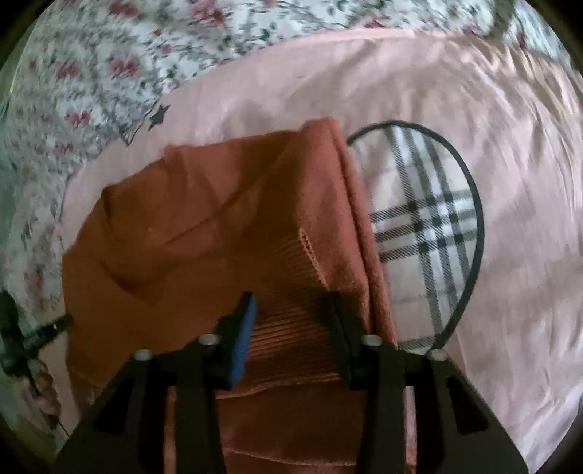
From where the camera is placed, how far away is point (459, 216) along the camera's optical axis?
10.5cm

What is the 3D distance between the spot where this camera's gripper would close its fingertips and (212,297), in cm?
5.3

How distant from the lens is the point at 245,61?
204 millimetres

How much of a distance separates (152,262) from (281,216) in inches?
5.12

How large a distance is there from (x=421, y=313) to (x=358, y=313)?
0.126ft

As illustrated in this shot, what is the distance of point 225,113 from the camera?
0.201 meters

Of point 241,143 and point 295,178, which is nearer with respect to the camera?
point 295,178

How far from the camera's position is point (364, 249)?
120mm

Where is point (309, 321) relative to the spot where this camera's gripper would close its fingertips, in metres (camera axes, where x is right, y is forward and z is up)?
(0.010, -0.017, -0.006)

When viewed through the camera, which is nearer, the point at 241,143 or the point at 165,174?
the point at 241,143

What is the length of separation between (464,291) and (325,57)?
0.800 feet

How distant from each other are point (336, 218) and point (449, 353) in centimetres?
10.2

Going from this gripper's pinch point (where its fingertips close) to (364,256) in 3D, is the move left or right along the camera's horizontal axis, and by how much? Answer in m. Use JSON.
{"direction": "right", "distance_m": 0.041}

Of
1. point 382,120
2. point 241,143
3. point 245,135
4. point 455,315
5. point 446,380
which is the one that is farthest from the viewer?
point 245,135

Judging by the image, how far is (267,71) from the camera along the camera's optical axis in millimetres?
194

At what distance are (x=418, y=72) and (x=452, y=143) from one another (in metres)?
0.092

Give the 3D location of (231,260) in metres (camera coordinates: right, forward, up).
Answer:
(-0.038, 0.145, -0.013)

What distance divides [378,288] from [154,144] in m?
0.278

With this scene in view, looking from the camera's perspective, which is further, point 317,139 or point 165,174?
point 165,174

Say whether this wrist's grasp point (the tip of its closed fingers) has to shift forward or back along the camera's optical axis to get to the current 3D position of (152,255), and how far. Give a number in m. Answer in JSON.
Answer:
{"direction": "forward", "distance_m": 0.048}

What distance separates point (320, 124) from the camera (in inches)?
4.59

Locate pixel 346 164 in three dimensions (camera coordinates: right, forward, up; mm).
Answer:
(33, 121, 43)

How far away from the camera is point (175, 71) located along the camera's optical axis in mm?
215

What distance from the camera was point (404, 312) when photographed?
110 millimetres

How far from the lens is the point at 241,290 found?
5.23 inches

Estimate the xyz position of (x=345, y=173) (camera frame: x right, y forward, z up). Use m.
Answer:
(0.032, 0.122, 0.038)

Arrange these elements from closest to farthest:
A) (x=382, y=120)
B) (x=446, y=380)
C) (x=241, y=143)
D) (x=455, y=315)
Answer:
(x=446, y=380) < (x=455, y=315) < (x=382, y=120) < (x=241, y=143)
